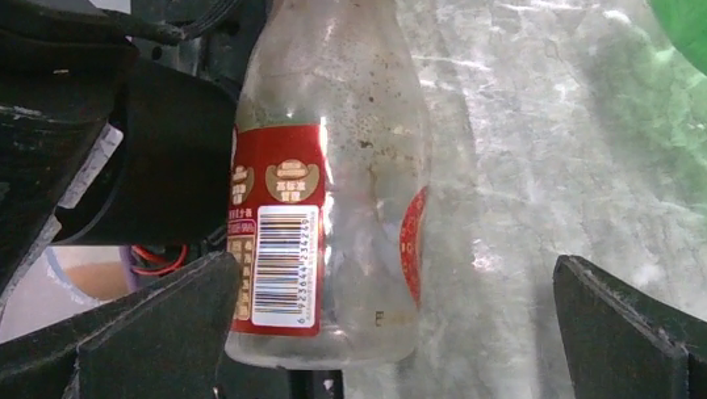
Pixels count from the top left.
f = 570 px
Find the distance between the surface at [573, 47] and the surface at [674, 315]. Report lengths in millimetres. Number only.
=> 105
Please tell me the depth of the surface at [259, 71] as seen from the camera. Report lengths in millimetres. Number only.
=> 166
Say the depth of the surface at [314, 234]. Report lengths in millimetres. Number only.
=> 150
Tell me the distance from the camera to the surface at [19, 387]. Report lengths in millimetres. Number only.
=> 72
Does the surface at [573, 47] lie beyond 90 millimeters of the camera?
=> Yes
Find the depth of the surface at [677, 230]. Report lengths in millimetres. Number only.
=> 153
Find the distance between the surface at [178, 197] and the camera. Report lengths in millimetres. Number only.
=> 185
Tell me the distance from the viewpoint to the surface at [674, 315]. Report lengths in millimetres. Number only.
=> 91
